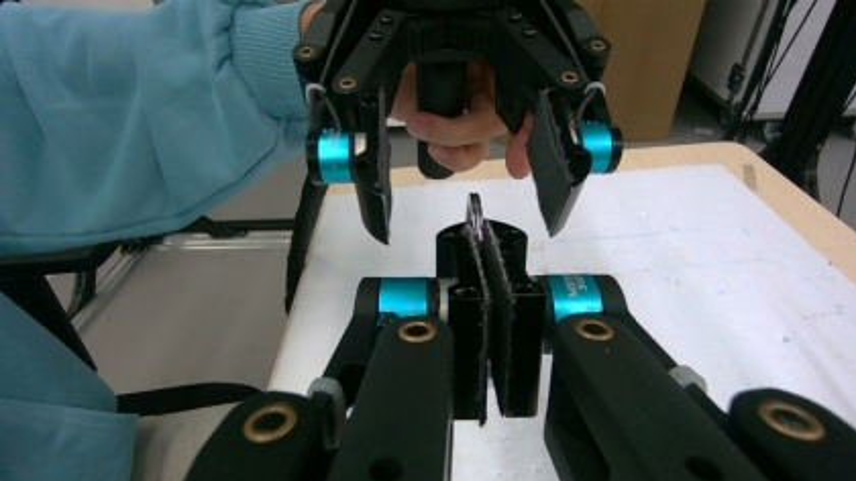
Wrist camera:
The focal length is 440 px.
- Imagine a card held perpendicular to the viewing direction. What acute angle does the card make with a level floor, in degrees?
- Approx. 53°
